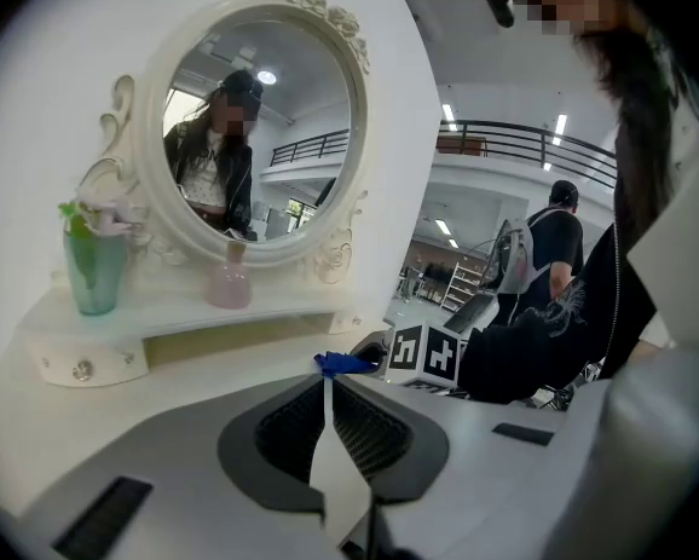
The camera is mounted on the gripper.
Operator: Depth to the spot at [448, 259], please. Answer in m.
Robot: 4.468 meters
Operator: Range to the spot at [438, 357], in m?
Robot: 0.182 meters
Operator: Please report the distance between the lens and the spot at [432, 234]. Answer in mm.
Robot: 4375 millimeters
